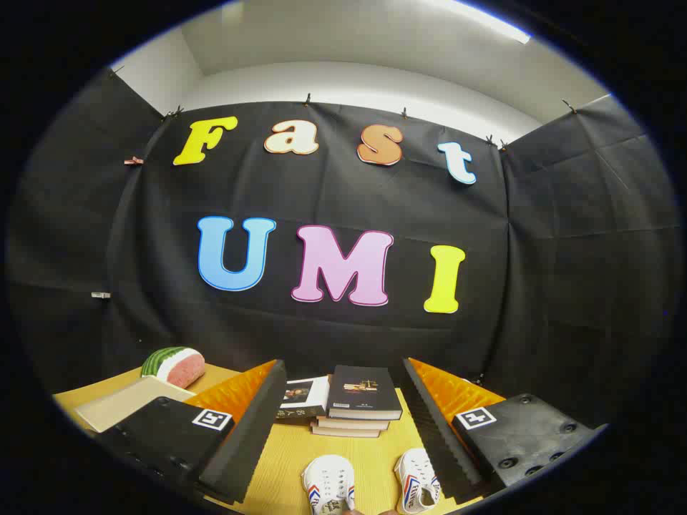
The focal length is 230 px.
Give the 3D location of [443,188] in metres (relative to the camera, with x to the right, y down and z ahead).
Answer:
(0.463, -0.374, 0.986)

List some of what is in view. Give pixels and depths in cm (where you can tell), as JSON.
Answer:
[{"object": "flat beige tray", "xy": [123, 402]}, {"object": "watermelon slice", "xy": [176, 365], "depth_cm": 47.6}, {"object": "wooden table", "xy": [284, 457]}]

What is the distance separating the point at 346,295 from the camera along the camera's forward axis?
0.88 metres

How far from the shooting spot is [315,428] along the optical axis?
40.1cm

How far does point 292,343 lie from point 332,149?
0.94m

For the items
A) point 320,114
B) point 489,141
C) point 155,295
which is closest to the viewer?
point 155,295

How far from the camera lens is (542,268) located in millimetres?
823

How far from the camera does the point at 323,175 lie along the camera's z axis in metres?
0.92

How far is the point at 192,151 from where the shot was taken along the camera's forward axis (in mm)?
860

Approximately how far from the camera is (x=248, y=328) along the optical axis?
2.700 ft

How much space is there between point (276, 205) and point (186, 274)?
1.642 feet

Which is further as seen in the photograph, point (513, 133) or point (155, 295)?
point (513, 133)

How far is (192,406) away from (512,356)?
1.26m

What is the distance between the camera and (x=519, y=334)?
2.749ft

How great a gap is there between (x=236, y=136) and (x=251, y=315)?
0.93 metres

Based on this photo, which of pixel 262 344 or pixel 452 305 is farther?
pixel 452 305

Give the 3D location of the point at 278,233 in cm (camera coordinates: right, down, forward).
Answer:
(-24.9, -10.7, 87.5)

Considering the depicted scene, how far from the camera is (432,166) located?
3.263 feet
